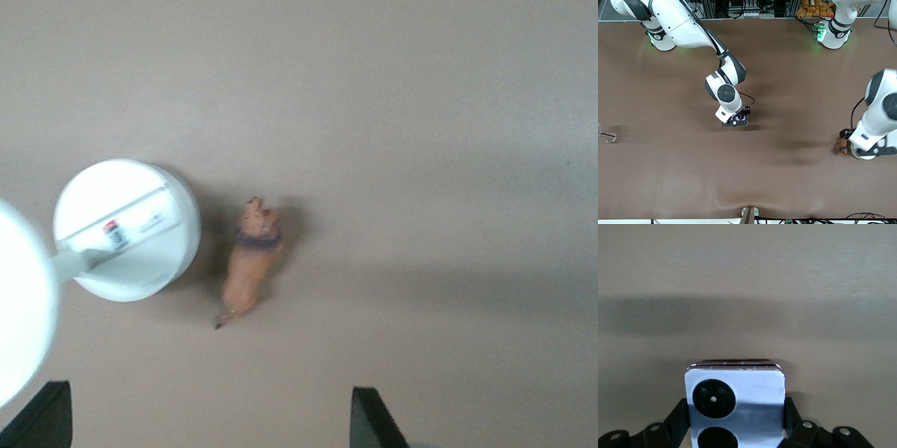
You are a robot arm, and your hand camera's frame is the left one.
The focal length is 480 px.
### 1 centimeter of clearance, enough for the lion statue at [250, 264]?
No

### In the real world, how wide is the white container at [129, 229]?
About 12.6 centimeters

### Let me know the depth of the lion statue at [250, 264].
About 34.4 centimeters

